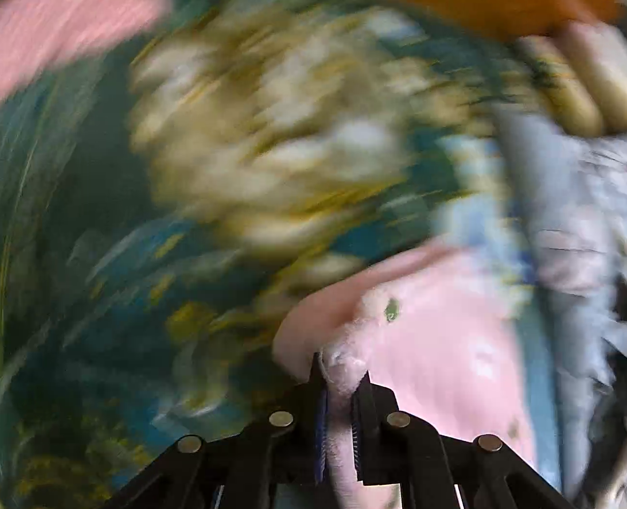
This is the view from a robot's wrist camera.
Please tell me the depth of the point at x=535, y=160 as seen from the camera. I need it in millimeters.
267 mm.
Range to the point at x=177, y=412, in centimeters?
11.4 cm.
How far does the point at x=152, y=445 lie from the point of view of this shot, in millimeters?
103 mm.
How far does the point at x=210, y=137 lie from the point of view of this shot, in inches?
6.0 in.
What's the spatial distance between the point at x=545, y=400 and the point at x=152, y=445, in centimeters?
40.2 cm.
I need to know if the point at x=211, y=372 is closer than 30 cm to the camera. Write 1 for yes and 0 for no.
1
